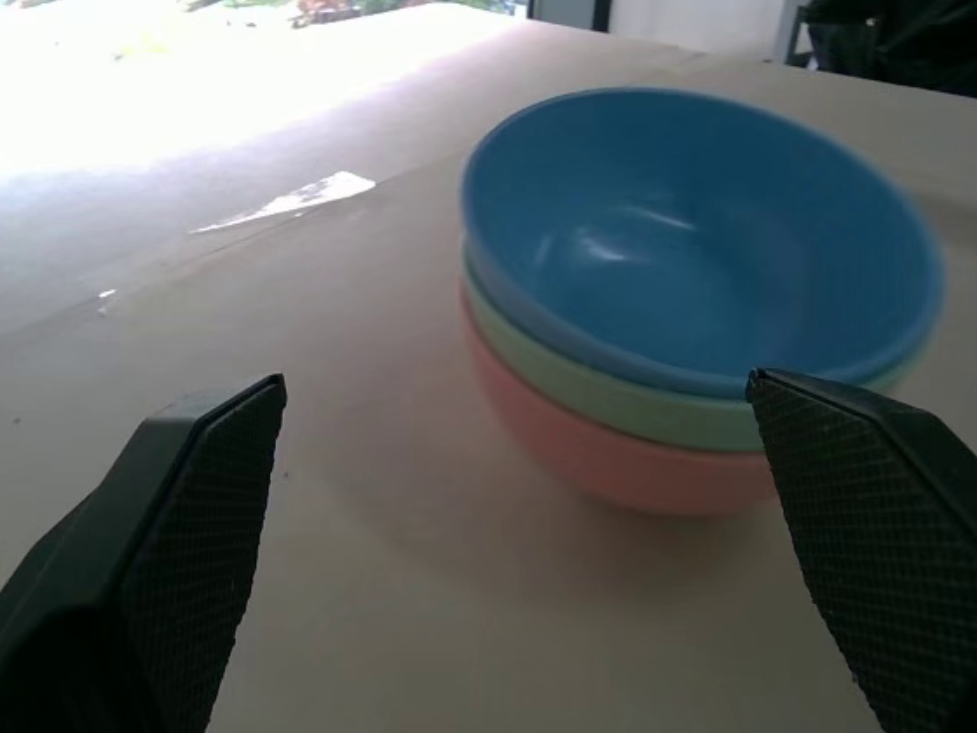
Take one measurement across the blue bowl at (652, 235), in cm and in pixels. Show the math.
Real size ≈ 13.2 cm
Endpoints: (463, 193), (941, 299)
Size in the image = √((941 - 463)² + (299 - 193)²) = 490 px
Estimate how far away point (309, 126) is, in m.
0.529
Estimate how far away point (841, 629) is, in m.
0.080
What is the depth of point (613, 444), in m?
0.175
